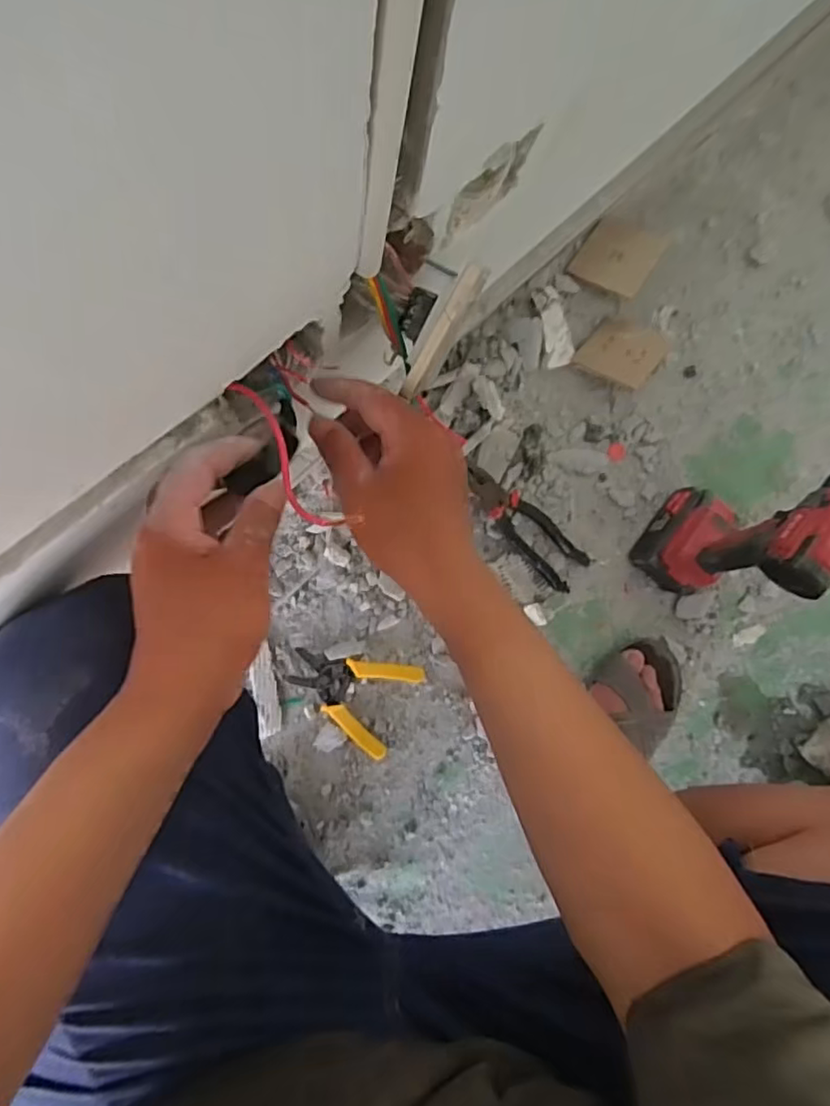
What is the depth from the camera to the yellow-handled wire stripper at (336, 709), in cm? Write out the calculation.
Opposite edges: (296, 648), (382, 759)
Real span across the line of sight ≈ 16.0 cm
Apparent span = √((382 − 296)² + (759 − 648)²) = 140 px
Focal length ≈ 610 px
Depth = focal length × real span ÷ apparent span = 610 × 16.0 ÷ 140 = 69.7 cm
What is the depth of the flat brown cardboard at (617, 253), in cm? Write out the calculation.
Opposite edges: (585, 238), (652, 271)
Real span across the line of sight ≈ 8.8 cm
Apparent span = √((652 − 585)² + (271 − 238)²) = 75 px
Depth = focal length × real span ÷ apparent span = 610 × 8.8 ÷ 75 = 71.6 cm
